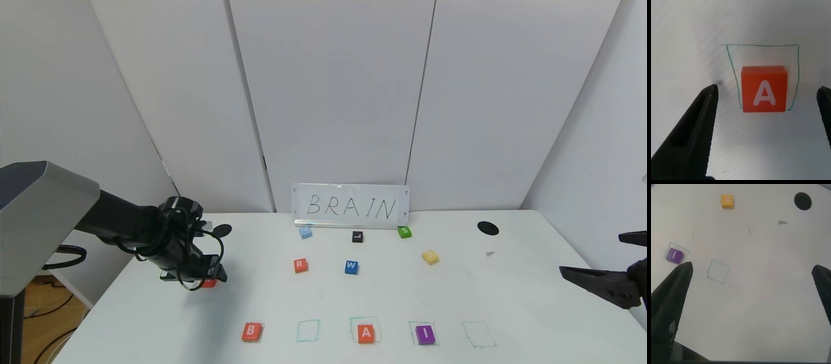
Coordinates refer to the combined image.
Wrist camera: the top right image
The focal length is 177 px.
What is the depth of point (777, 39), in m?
0.117
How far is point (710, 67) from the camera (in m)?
0.125
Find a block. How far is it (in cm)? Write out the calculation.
Pixel: (764, 89)
Endpoints: (742, 88), (787, 88)
Apparent size = 787 - 742 = 45 px
Physical size ≈ 2.9 cm
Depth = focal length · physical size / apparent size = 177 · 2.9 / 45 = 11.4 cm
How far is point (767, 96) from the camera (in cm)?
11.7
